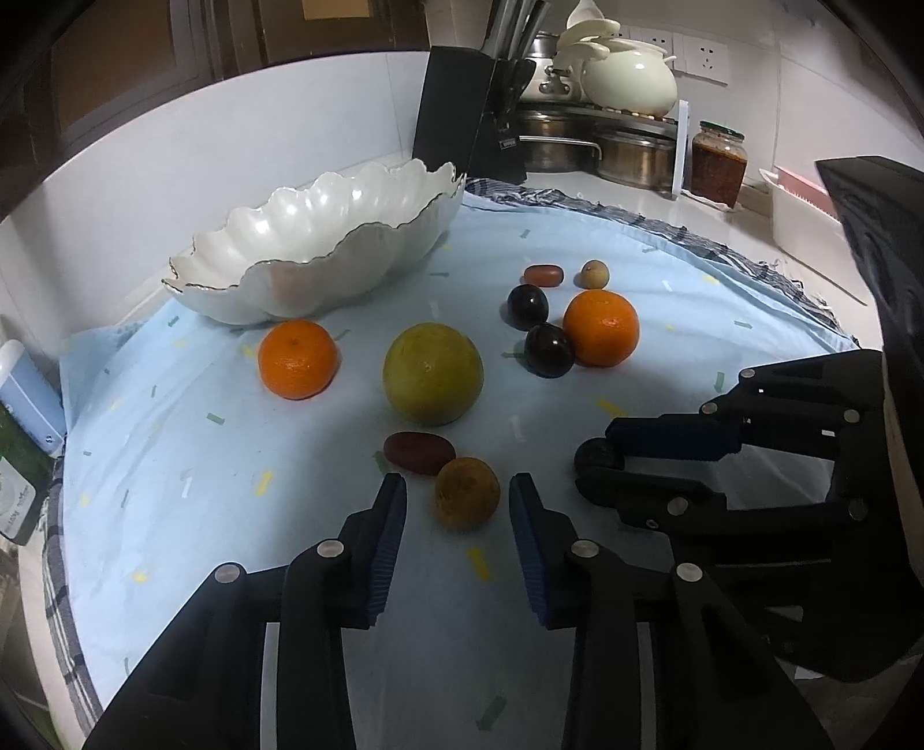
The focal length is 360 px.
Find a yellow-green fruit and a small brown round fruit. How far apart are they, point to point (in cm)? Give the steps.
Yellow-green fruit: at (431, 371), depth: about 15.0 cm
Small brown round fruit: at (466, 493), depth: about 12.5 cm
Gap across the image: about 4.8 cm
Depth gap = 15.0 - 12.5 = 2.5 cm
Straight-line distance = sqrt(gap across the image^2 + depth gap^2) = sqrt(4.8^2 + 2.5^2) = 5.4 cm
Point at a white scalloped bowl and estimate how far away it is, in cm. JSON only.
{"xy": [312, 248], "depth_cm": 33.6}
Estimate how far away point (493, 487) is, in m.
0.129
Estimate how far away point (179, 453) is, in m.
0.167
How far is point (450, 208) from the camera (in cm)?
24.4
